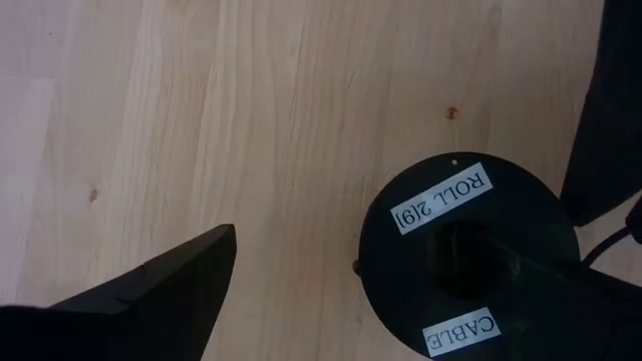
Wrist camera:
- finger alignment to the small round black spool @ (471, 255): right: 37 mm; down: 1 mm
